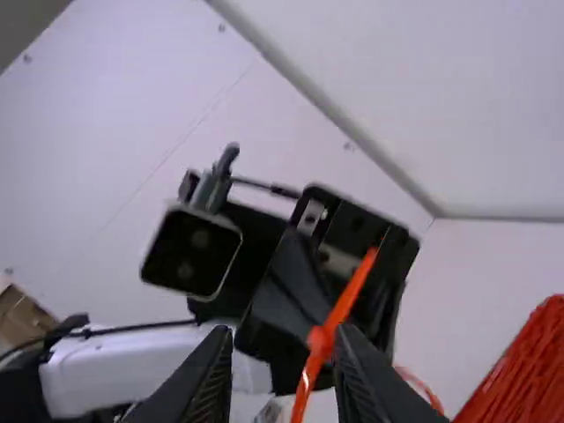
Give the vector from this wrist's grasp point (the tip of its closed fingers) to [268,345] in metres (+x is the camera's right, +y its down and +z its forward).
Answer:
(-0.009, 0.035, 0.089)

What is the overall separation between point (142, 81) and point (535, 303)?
2.808 ft

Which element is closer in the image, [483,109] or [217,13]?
[483,109]

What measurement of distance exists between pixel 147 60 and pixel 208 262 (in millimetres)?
763

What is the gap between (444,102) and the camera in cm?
57.1

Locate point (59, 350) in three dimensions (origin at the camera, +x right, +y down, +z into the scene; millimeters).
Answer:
(-179, 108, 274)

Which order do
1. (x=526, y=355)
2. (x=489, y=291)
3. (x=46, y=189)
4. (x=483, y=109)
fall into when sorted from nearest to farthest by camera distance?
(x=526, y=355) < (x=483, y=109) < (x=489, y=291) < (x=46, y=189)

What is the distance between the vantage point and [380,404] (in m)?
0.06

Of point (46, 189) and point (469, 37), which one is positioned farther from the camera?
point (46, 189)

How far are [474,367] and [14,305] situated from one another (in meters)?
2.96

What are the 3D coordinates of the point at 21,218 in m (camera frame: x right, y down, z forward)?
(-0.573, 0.005, 0.749)

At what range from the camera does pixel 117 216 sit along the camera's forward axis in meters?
0.78

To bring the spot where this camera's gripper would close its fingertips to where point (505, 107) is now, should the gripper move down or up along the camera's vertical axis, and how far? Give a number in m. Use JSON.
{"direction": "up", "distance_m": 0.189}

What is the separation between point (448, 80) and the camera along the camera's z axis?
527 mm

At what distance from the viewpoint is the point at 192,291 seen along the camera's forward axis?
0.17 m

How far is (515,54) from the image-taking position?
41.7 cm

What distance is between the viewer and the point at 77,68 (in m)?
0.76

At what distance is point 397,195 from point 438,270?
229mm

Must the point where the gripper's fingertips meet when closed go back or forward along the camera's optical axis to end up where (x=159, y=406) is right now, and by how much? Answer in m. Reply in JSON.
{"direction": "back", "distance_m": 0.038}

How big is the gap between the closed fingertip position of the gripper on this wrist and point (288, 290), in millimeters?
60

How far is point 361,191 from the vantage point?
86.3 centimetres

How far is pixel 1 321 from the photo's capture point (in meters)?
2.28

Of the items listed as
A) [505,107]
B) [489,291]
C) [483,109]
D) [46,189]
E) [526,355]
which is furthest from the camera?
[46,189]

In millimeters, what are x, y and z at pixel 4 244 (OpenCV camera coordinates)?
(-606, 63, 745)

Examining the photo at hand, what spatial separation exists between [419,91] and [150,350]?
1.874 feet

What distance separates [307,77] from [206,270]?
76.2 centimetres

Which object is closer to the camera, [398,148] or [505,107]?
[505,107]
